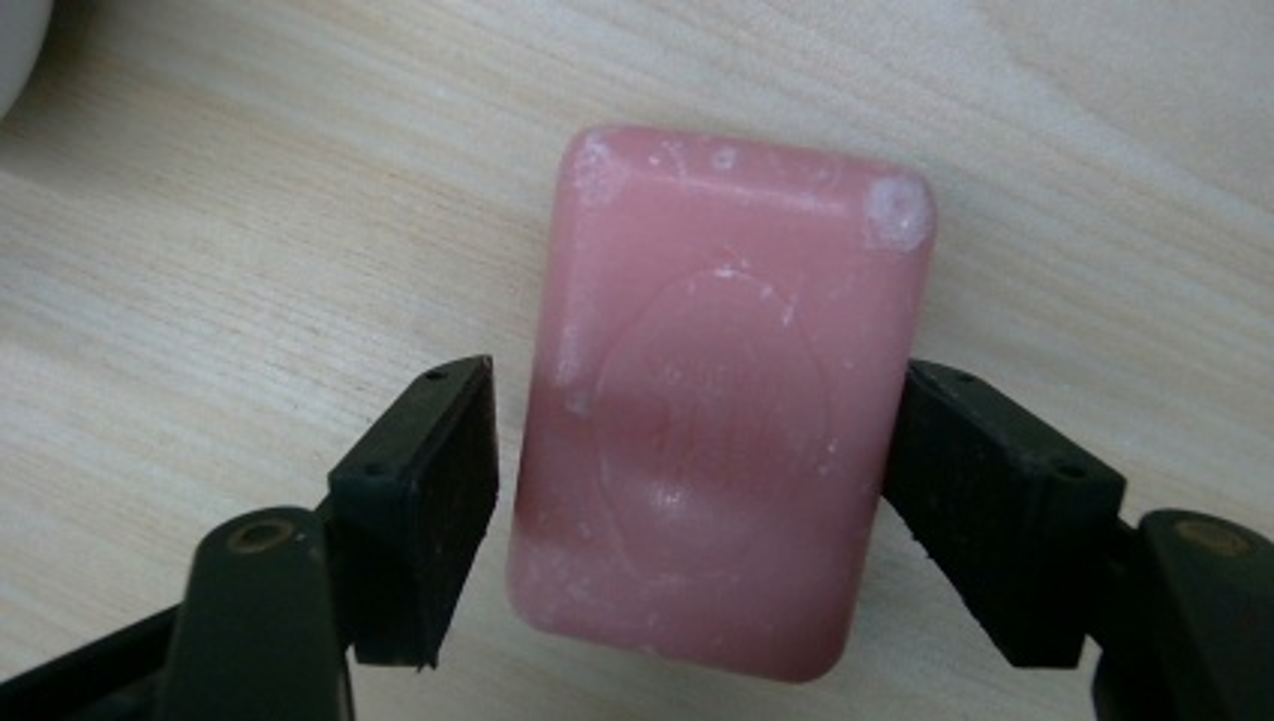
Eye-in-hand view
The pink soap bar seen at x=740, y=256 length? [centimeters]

6.4 cm

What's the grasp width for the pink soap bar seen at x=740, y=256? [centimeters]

4.4 cm

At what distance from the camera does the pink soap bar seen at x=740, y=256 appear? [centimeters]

7.6 cm

